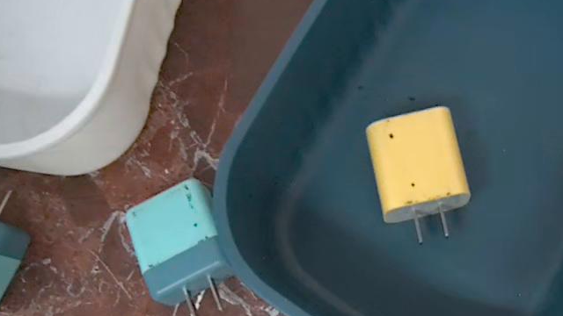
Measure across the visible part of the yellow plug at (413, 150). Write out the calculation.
Physical span ≈ 4.7 cm
Edge pixels: (405, 114), (429, 215)
Apparent span = √((429 - 405)² + (215 - 114)²) = 104 px
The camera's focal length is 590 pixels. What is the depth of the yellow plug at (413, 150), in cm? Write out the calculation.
Depth = focal length × physical span / apparent span = 590 × 4.7 / 104 = 26.7 cm
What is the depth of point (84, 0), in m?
0.348
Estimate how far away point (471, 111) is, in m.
0.312
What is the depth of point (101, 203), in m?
0.320
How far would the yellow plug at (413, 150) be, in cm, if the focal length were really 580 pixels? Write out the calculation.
Depth = focal length × physical span / apparent span = 580 × 4.7 / 104 = 26.2 cm
